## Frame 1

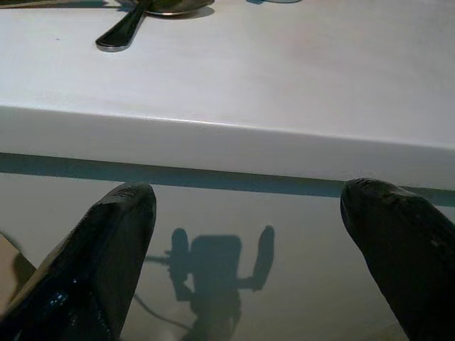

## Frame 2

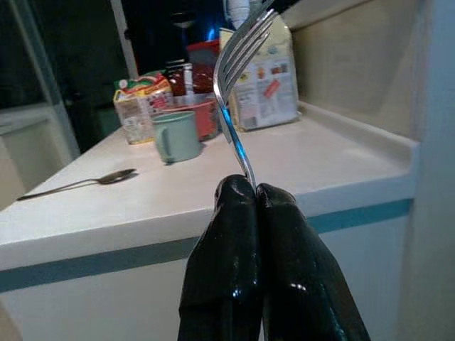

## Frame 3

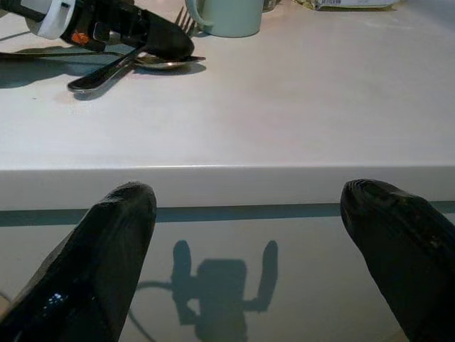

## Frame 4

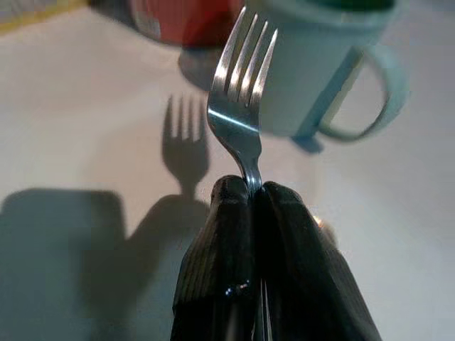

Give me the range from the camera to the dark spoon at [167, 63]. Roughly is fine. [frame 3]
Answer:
251 millimetres
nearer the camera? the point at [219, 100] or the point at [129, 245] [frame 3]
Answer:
the point at [129, 245]
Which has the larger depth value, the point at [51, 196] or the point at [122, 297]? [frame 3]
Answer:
the point at [51, 196]
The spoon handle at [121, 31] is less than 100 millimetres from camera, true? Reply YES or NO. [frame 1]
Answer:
NO
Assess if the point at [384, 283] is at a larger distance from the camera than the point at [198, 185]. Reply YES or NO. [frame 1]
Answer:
NO
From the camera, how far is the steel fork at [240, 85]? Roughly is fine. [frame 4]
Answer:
118 millimetres
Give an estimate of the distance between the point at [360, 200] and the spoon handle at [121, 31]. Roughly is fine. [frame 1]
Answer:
195 millimetres
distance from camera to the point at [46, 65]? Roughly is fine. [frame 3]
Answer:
241 millimetres
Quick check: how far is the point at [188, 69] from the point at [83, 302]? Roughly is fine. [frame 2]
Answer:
546 millimetres
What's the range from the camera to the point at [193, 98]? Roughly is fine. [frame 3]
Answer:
223 millimetres
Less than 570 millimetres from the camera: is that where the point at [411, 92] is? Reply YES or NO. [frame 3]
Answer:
YES
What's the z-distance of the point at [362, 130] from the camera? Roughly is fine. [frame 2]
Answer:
437 millimetres
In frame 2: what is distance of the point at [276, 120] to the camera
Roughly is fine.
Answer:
671 millimetres
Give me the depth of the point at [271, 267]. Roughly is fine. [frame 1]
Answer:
296 millimetres
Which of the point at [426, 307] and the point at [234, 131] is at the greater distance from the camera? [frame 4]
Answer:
the point at [426, 307]
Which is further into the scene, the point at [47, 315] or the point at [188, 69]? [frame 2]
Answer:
the point at [188, 69]
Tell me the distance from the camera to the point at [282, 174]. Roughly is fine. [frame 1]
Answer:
175 millimetres
